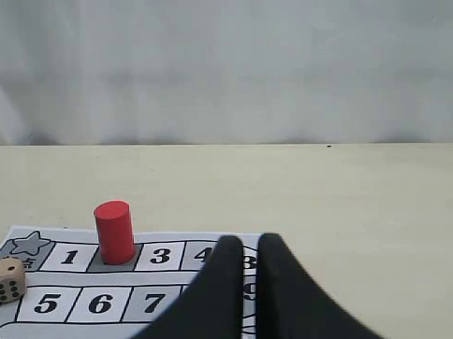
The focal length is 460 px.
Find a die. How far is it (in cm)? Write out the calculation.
Position in the image: (6, 275)
Edge pixels: (1, 258), (11, 301)
Size in the image = sqrt((11 - 1)^2 + (301 - 258)^2) = 44 px
Real size ≈ 4.0 cm
Distance from the camera = focal length * real size / size in the image = 460 * 4.0 / 44 = 41.8 cm
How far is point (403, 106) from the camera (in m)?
0.705
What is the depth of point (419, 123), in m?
0.716
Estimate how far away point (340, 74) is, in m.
0.683
